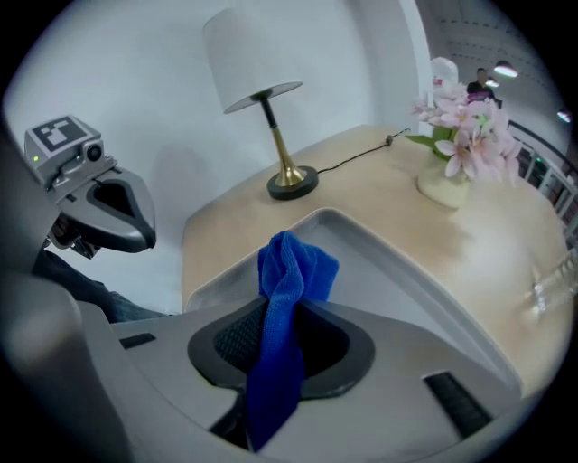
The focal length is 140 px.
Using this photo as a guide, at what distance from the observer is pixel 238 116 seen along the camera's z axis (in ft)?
1.20

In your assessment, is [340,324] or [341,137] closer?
[340,324]

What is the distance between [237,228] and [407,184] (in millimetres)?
382

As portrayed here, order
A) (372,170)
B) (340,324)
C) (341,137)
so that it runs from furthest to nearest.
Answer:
(341,137) → (372,170) → (340,324)

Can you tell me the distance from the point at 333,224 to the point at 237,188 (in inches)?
14.87

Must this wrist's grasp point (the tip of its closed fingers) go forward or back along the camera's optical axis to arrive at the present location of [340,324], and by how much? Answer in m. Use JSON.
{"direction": "back", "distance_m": 0.049}

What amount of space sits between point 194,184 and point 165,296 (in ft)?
2.04

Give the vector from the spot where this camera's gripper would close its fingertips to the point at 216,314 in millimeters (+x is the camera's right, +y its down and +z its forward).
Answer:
(-32, -5, -42)

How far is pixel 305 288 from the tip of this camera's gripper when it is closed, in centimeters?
2.4

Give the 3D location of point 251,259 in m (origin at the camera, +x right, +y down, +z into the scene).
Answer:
(-0.048, 0.044, 0.189)

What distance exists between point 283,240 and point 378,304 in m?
0.12

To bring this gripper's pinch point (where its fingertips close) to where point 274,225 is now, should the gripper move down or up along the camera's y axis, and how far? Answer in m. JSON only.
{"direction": "up", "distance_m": 0.060}

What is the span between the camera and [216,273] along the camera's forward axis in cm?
22.2

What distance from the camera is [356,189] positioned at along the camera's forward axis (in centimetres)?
25.6

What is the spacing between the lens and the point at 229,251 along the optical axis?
0.25m

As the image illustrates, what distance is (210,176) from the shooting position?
427 millimetres

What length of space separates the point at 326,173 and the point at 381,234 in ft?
0.74

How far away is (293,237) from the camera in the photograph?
11.1cm

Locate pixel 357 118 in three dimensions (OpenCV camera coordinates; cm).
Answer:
(39.1, -60.4, 56.7)

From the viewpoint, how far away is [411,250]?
0.469 feet

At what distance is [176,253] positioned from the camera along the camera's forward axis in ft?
1.60

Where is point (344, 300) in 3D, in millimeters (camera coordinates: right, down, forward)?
(63, 77, 129)

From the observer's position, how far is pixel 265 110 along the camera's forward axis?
0.705 feet

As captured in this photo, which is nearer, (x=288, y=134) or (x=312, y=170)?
(x=312, y=170)

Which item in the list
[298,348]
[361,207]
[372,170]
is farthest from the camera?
[372,170]

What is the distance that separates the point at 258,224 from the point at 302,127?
0.48 meters

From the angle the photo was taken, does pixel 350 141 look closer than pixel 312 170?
No
